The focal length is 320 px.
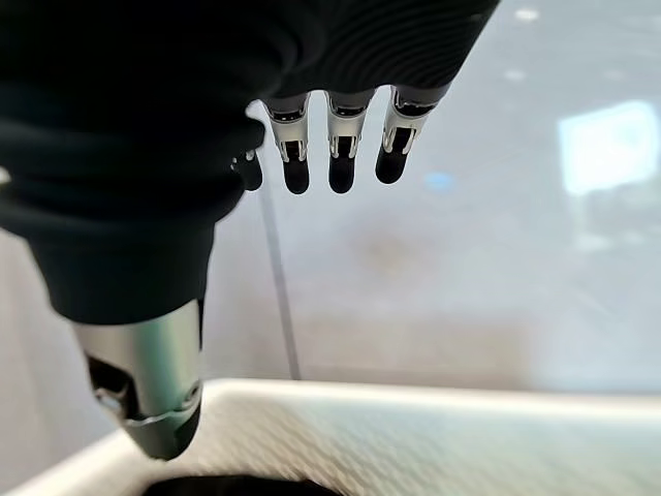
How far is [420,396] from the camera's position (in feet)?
0.88

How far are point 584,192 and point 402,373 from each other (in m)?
0.34

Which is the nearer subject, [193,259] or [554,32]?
[193,259]

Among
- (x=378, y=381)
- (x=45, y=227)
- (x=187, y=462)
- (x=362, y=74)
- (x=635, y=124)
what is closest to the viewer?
(x=45, y=227)

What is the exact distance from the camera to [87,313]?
72 millimetres

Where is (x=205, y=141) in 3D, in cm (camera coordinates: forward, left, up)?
(6.1, 2.0, 2.3)

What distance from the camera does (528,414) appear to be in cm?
24.0

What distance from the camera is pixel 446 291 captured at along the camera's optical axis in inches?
18.83

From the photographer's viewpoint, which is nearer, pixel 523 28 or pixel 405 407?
pixel 405 407

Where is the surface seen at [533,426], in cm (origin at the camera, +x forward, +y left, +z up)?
(23.7, -15.9, -11.8)

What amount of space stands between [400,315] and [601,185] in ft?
0.99

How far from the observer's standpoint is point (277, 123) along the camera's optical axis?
0.16 meters

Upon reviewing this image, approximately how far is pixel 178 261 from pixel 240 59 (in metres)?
0.04

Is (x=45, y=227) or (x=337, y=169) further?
(x=337, y=169)

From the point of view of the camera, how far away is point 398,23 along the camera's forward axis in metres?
0.07

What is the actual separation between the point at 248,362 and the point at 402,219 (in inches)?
15.69

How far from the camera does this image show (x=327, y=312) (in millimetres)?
561

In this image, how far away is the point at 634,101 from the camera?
377 mm

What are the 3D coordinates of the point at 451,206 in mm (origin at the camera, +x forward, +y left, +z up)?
(467, -197, 82)

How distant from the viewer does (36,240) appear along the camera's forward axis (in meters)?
0.06

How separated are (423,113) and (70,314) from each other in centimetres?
12.7

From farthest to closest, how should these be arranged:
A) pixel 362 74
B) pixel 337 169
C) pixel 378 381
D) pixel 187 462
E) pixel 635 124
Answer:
pixel 378 381 → pixel 635 124 → pixel 187 462 → pixel 337 169 → pixel 362 74

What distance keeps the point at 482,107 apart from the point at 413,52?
0.44 meters
